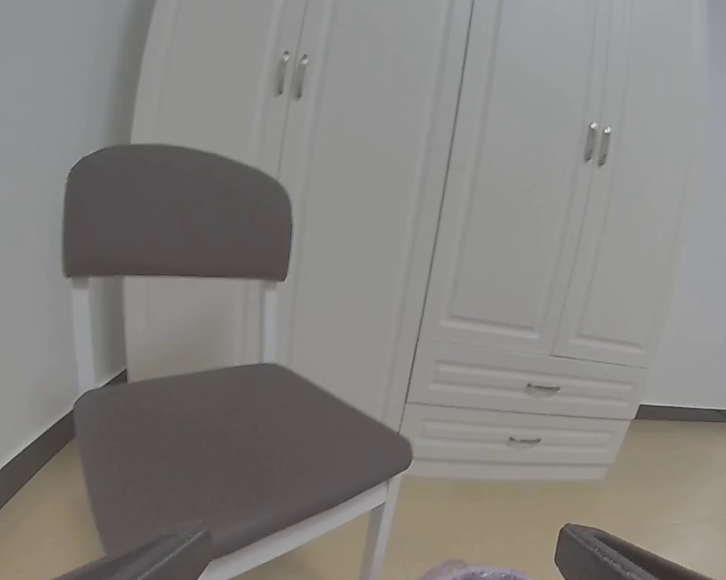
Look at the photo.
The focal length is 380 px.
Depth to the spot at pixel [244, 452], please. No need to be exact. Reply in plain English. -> Its depth is about 41 cm.
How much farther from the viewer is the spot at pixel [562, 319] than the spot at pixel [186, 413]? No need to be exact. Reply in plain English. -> by 52 cm
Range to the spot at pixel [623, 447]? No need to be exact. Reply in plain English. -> Depth: 136 cm.
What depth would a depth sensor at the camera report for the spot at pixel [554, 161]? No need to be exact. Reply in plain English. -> The camera is 92 cm from the spot at pixel [554, 161].
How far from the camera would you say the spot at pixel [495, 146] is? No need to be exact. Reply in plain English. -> That's 91 cm.
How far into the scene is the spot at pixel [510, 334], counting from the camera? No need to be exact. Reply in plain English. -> Roughly 99 cm.
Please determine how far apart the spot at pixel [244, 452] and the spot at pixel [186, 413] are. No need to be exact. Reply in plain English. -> Looks like 12 cm.
